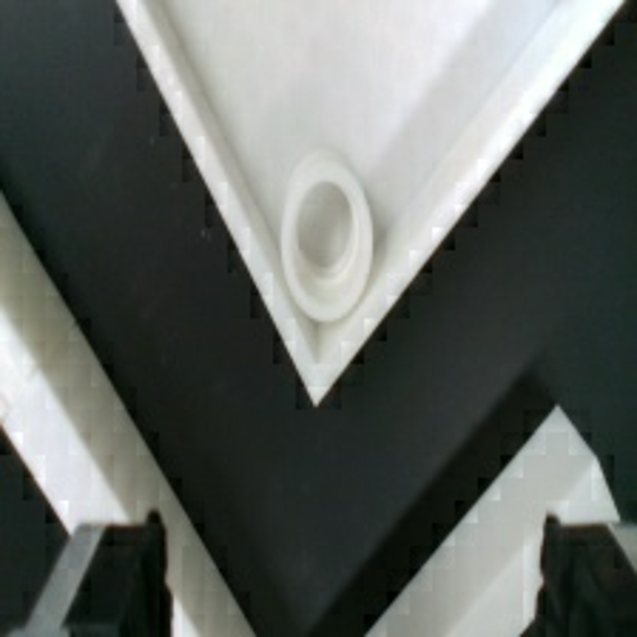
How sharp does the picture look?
Soft and slightly blurry
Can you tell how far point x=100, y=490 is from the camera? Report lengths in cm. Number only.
17.3
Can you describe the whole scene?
A white piece with raised edges points its corner toward the middle of the view, and a white ring-shaped part sits inside that corner. Other white pieces lie at the left and lower right against a dark background. Dark gripper fingers show at the two bottom corners.
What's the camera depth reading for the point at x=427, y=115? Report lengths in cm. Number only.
17.8
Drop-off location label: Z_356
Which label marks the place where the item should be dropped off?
The drop-off location label is Z_356.
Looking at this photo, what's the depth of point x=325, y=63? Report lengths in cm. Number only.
17.4
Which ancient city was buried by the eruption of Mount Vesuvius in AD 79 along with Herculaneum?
Pompeii was buried by that eruption.
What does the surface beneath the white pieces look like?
It is a plain, dark, nearly black surface.
